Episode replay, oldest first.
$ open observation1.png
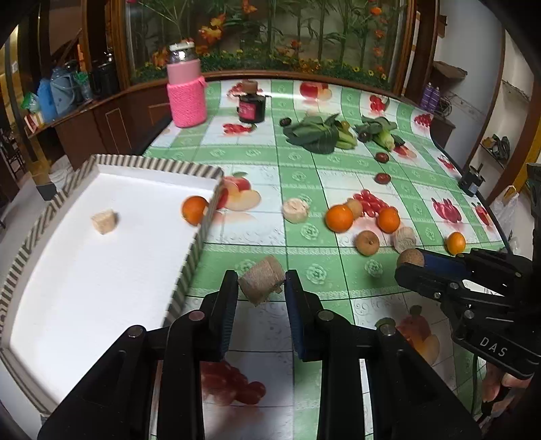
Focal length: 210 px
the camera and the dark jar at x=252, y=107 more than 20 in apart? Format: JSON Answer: {"answer": false}
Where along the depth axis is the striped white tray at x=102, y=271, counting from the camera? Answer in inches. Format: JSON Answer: {"answer_in": 6.6}
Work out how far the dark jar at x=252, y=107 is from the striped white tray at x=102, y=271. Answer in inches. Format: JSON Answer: {"answer_in": 15.0}
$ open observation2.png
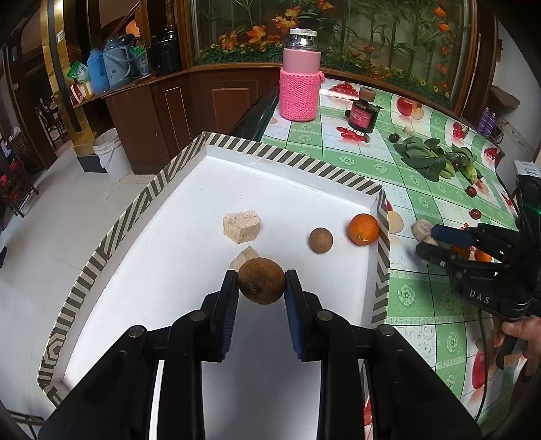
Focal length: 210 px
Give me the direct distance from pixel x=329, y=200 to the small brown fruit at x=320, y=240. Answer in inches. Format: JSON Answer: {"answer_in": 2.7}
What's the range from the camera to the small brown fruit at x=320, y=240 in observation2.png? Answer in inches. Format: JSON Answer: {"answer_in": 6.9}
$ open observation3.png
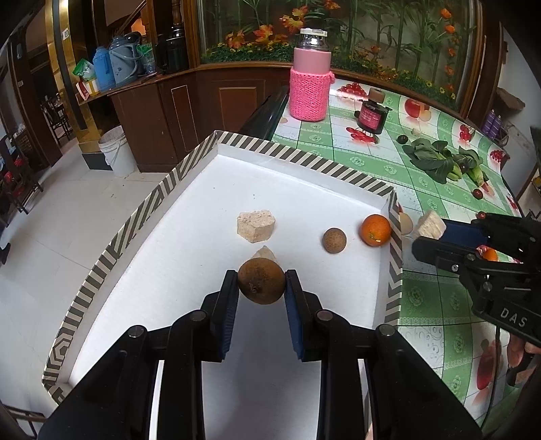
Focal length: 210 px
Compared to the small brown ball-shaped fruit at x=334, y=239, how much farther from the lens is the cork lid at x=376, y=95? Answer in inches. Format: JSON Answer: {"answer_in": 4.7}
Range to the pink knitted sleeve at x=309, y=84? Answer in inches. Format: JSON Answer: {"answer_in": 11.8}
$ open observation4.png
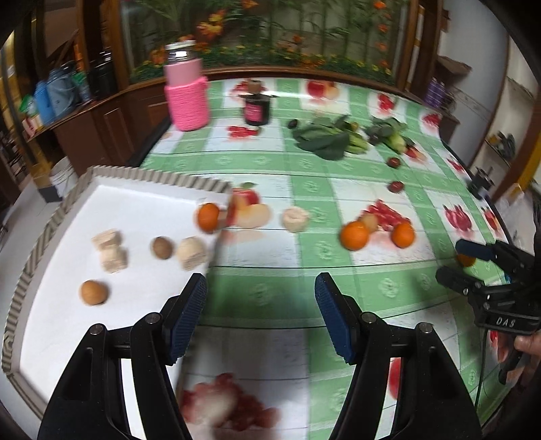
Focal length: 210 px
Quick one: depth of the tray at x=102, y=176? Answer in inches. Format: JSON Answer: {"answer_in": 9.1}
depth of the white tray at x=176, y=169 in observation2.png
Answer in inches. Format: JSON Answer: {"answer_in": 8.0}
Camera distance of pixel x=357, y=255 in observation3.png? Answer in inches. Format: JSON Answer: {"answer_in": 7.1}
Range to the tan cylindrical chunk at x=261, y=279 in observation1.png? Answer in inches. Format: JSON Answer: {"answer_in": 4.3}
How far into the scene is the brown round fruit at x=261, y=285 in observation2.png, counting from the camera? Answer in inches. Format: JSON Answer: {"answer_in": 4.1}
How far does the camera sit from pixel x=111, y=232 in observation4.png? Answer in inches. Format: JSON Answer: {"answer_in": 7.3}
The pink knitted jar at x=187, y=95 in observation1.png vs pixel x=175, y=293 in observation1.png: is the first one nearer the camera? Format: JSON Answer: {"answer": false}
